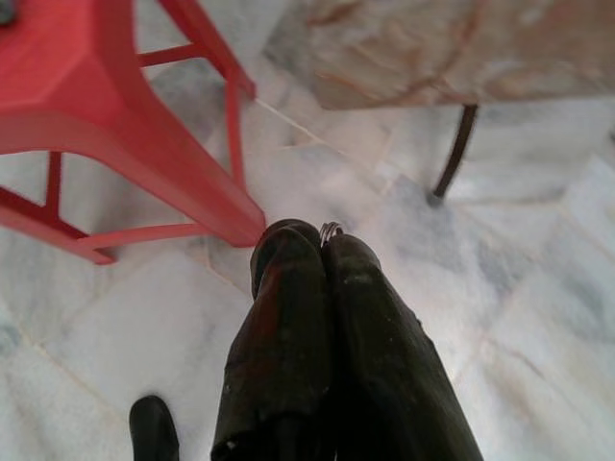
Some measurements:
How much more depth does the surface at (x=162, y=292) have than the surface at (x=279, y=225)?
My estimate is 0.604 m.
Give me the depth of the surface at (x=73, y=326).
Somewhere near 0.707 m.
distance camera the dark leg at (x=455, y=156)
Somewhere near 0.571 m.
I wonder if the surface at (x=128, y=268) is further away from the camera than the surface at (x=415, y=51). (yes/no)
yes
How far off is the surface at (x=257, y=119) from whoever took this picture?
It's about 0.758 m away.
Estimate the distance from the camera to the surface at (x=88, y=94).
About 0.304 m from the camera.
